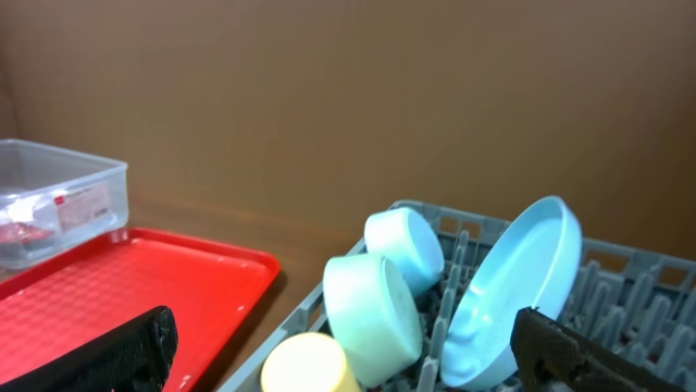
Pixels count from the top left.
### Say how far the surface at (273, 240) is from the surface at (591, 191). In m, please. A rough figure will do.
0.51 metres

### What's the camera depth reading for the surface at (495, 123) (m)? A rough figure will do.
0.54 metres

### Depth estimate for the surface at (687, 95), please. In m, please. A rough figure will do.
0.46 metres

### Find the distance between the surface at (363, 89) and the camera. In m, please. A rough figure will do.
0.58 metres

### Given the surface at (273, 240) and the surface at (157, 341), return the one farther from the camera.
the surface at (273, 240)

